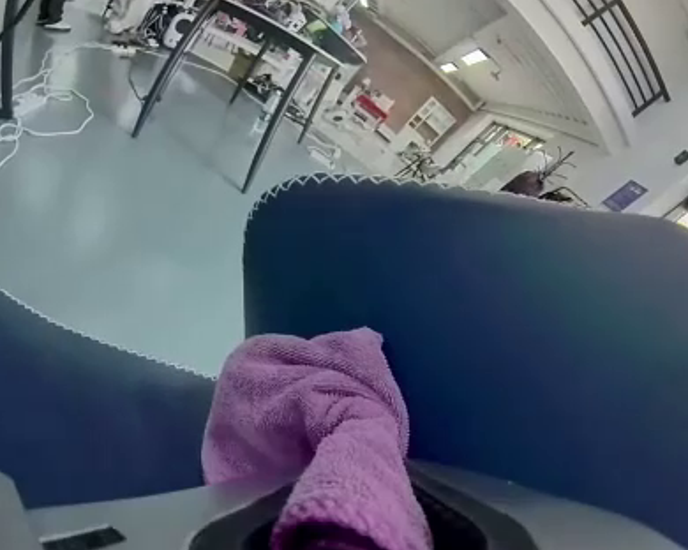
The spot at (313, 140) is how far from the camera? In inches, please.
100.5 inches
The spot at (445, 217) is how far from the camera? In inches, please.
5.1 inches
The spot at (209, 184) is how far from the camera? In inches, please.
47.9 inches
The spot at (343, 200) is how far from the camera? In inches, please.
6.3 inches
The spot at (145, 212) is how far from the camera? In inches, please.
35.3 inches
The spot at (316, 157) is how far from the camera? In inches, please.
89.0 inches
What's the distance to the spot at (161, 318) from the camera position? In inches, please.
27.4 inches
